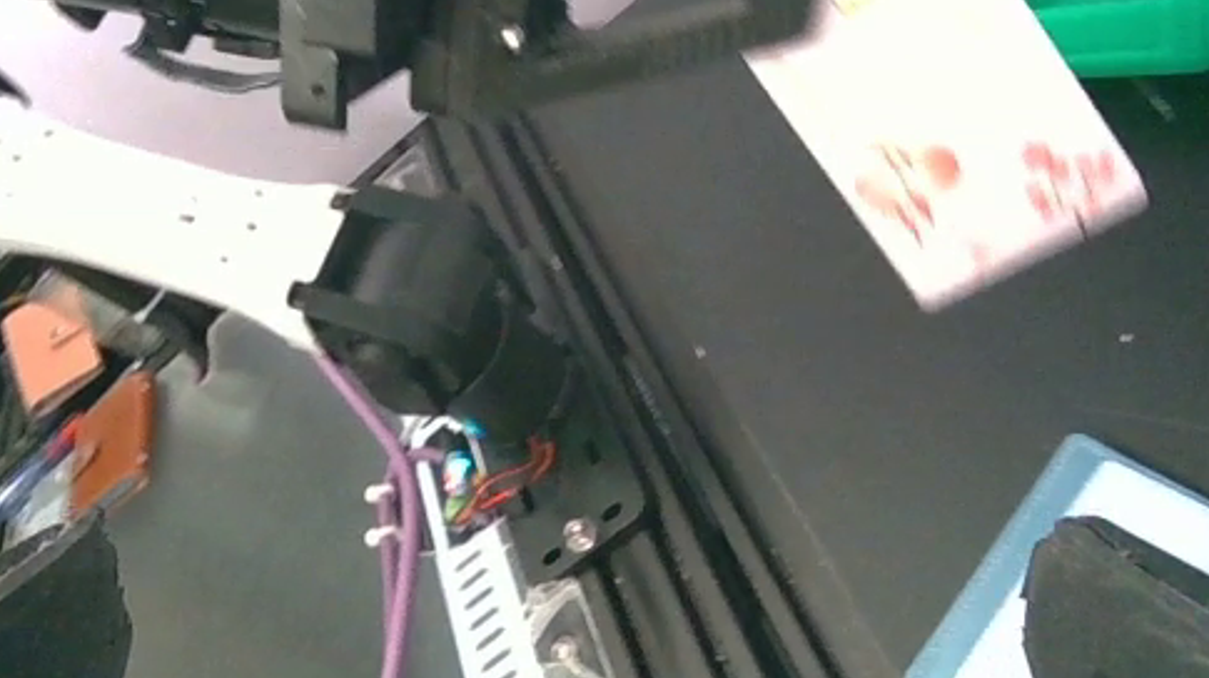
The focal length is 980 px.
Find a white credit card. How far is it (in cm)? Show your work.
Pixel: (931, 93)
Edge pixels: (825, 174), (1040, 30)
Span in the image = √((1040 − 825)² + (174 − 30)²) = 259 px
Physical span ≈ 5.4 cm
Distance from the camera = focal length × physical span ÷ span in the image = 980 × 5.4 ÷ 259 = 20.4 cm
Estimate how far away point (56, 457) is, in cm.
80.1
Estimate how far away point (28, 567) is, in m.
0.080
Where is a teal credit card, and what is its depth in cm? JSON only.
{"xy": [968, 676], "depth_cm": 31.3}
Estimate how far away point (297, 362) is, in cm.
68.1
